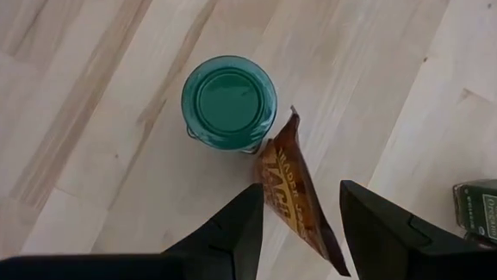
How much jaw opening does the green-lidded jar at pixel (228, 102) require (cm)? about 4.4cm
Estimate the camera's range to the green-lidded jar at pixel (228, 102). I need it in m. about 0.129m
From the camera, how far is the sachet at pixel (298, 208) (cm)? about 13.7cm
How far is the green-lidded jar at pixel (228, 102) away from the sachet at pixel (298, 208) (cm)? about 6.1cm
